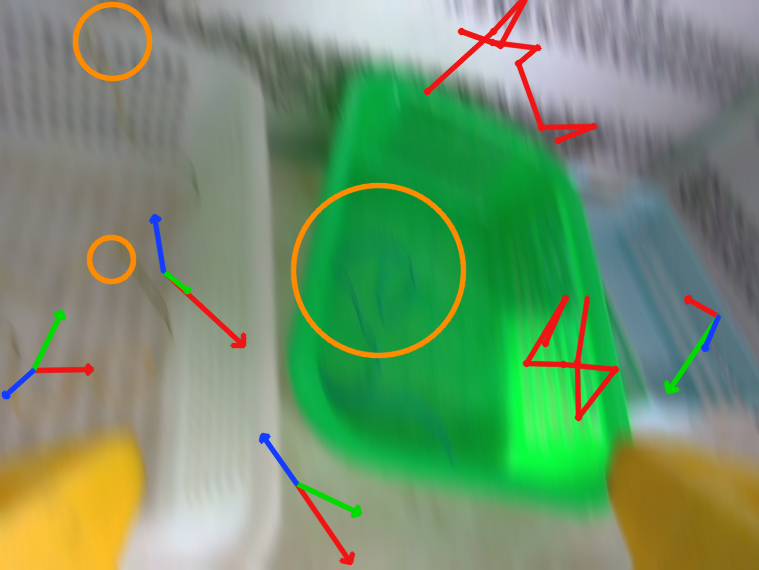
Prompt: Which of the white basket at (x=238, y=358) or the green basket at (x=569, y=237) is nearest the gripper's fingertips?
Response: the white basket

